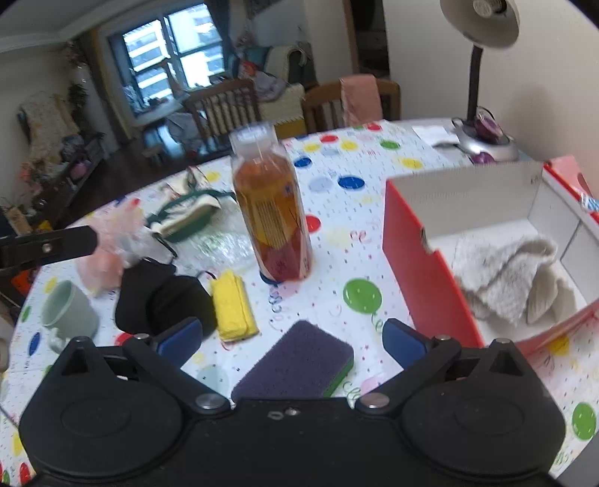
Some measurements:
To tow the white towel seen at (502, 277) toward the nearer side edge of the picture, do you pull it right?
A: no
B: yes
B
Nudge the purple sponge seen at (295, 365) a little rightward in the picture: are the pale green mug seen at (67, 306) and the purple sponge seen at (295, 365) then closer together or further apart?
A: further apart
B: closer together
A
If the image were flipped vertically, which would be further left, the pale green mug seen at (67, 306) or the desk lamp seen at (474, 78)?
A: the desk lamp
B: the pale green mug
B
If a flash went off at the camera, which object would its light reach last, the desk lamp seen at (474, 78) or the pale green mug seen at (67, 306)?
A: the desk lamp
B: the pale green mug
A
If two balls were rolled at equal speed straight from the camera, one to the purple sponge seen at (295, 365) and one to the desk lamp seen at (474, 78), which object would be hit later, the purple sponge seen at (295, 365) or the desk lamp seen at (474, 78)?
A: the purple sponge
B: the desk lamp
B
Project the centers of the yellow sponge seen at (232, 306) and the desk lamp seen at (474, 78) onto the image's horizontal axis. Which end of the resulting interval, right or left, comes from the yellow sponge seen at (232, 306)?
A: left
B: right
A
